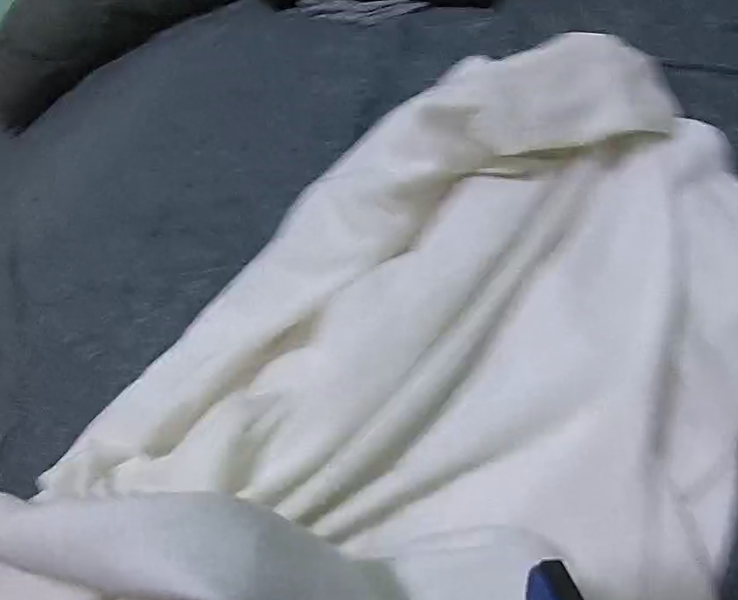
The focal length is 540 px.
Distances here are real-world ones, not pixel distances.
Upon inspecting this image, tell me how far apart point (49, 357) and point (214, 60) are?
0.40 metres

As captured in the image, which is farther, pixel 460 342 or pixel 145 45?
pixel 145 45

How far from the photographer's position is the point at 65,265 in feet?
1.33

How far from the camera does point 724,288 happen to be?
189 mm

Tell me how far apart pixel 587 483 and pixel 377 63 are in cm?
38.9

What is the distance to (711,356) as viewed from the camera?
0.566 ft

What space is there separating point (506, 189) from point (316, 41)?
0.37m

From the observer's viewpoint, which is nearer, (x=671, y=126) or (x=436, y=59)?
(x=671, y=126)

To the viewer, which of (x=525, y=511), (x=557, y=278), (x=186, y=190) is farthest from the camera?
(x=186, y=190)

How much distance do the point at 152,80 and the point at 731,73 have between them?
625mm

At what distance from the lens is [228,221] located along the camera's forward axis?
1.149 feet

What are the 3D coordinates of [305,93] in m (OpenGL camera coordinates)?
(-0.054, 0.179, -0.437)

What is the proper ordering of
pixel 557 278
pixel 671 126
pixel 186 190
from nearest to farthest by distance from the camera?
pixel 557 278, pixel 671 126, pixel 186 190

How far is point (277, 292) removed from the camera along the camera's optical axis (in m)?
0.24

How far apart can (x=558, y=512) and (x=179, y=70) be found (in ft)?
2.11

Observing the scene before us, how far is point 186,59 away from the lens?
2.033 feet

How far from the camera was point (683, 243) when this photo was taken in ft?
0.68

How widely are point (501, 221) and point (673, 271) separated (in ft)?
0.25

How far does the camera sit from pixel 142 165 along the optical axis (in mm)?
461

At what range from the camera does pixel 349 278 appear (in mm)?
232

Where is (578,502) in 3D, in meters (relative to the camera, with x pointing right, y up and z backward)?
(0.070, -0.065, -0.159)

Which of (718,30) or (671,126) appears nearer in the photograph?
(671,126)

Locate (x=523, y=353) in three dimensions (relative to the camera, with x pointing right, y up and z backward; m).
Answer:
(0.061, -0.020, -0.207)
